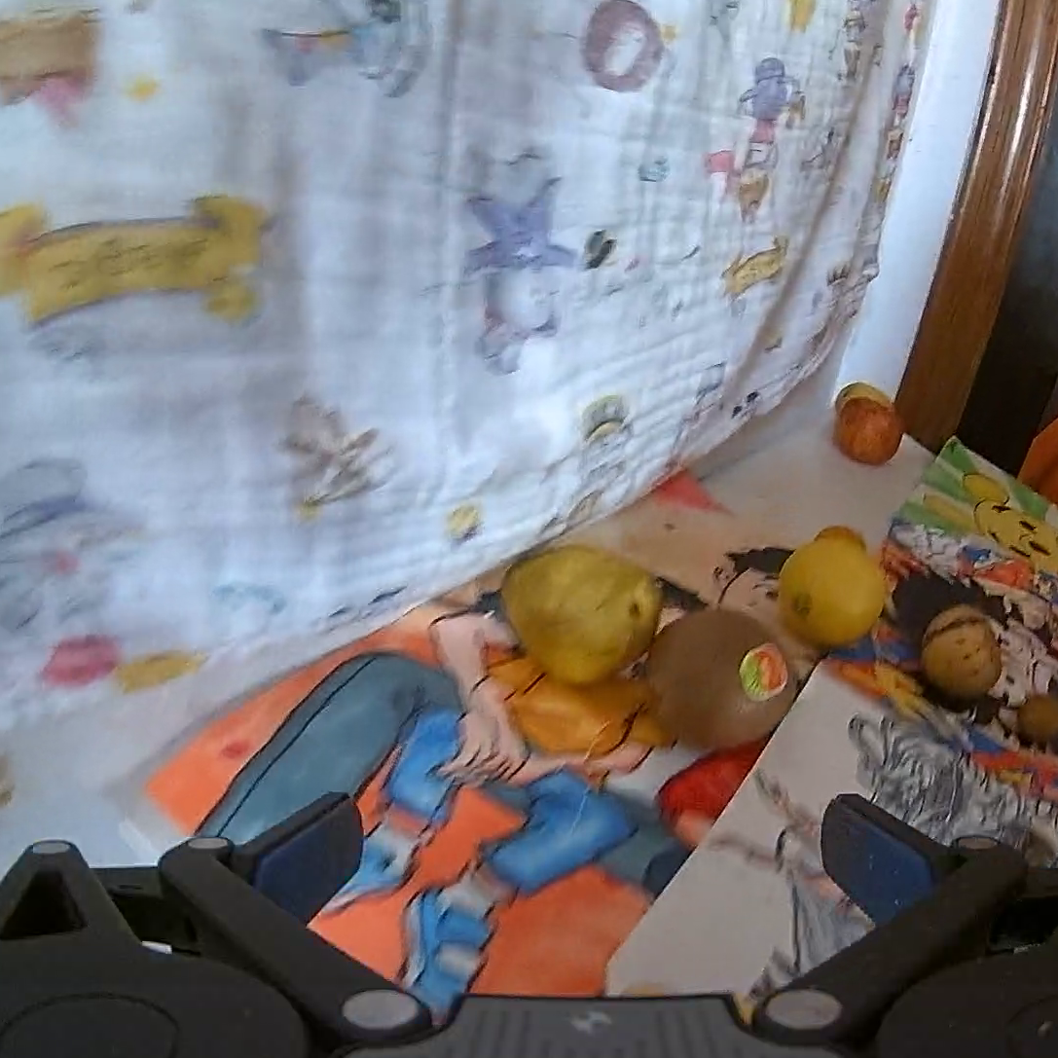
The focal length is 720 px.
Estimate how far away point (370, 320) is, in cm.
16.8
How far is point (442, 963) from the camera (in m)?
0.18
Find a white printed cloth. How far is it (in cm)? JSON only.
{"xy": [295, 291], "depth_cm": 14.6}
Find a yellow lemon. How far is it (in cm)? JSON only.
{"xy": [832, 595], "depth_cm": 32.9}
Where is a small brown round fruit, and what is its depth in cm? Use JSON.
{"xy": [962, 648], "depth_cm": 32.1}
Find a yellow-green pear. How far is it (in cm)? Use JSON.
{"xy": [582, 612], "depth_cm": 26.4}
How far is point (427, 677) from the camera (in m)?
0.27
